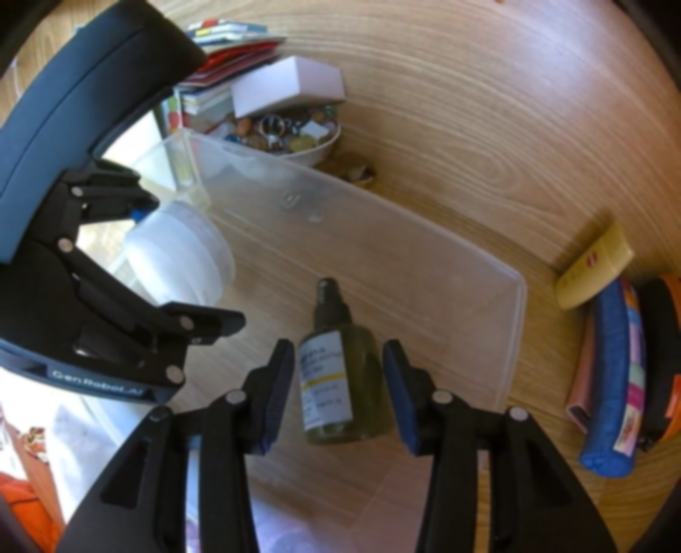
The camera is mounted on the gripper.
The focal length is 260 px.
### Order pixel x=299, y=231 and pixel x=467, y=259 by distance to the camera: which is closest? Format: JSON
{"value": "pixel x=467, y=259"}

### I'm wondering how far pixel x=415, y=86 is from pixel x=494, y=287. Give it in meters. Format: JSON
{"value_m": 0.172}

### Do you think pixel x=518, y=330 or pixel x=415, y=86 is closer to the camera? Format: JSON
{"value": "pixel x=518, y=330"}

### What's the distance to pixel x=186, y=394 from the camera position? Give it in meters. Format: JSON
{"value_m": 0.137}

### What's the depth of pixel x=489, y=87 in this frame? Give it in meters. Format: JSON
{"value_m": 0.135}

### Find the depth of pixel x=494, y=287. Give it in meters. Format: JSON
{"value_m": 0.129}

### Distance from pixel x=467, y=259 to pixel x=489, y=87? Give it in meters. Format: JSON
{"value_m": 0.148}

